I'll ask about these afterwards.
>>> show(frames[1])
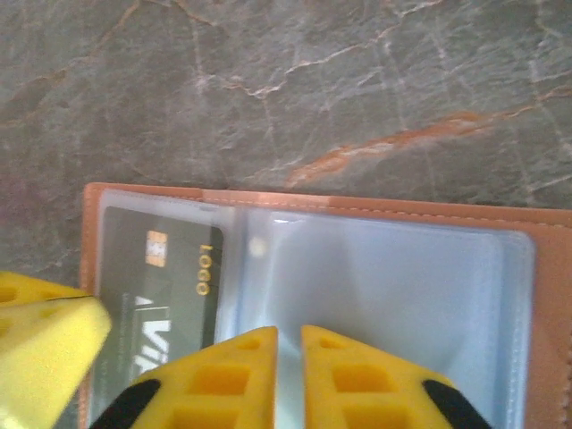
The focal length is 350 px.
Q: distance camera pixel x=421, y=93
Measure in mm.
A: I'd estimate 88 mm.
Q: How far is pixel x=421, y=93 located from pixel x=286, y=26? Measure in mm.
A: Roughly 47 mm in a straight line.
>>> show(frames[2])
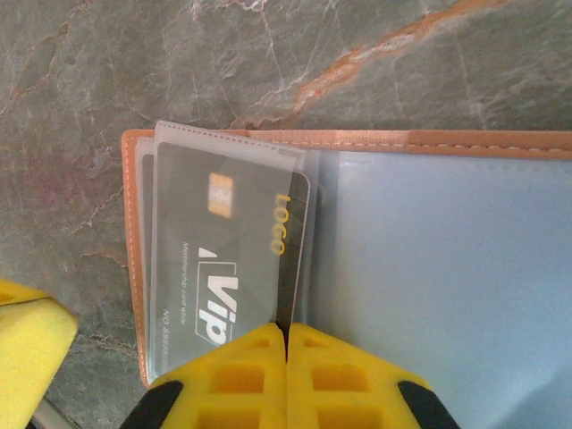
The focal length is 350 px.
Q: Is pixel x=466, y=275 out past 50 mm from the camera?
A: yes
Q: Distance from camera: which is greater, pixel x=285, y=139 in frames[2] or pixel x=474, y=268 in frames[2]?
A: Pixel x=285, y=139 in frames[2] sits farther back.
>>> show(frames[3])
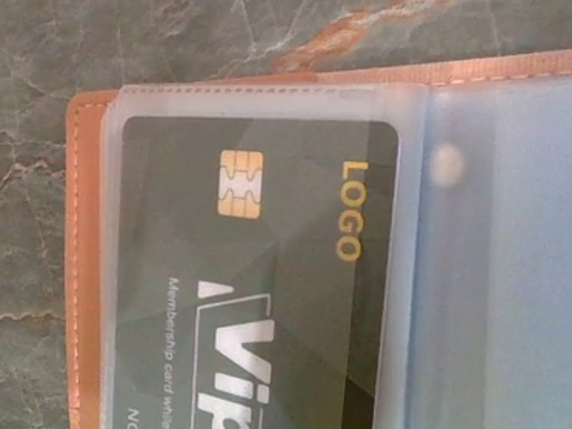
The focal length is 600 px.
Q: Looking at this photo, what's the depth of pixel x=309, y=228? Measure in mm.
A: It's about 95 mm away.
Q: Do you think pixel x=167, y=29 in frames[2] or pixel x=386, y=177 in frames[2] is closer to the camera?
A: Pixel x=386, y=177 in frames[2] is in front.
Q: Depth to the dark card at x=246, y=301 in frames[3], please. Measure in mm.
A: The camera is 101 mm from the dark card at x=246, y=301 in frames[3].
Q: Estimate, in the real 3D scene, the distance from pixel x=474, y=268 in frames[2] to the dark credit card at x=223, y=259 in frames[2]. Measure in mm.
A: Close to 65 mm.
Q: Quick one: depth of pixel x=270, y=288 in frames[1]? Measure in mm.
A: Somewhere near 97 mm.
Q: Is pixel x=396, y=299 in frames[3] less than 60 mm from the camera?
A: no
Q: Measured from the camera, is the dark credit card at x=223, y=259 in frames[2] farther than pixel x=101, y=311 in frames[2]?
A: no
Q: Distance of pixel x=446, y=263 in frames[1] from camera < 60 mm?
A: no
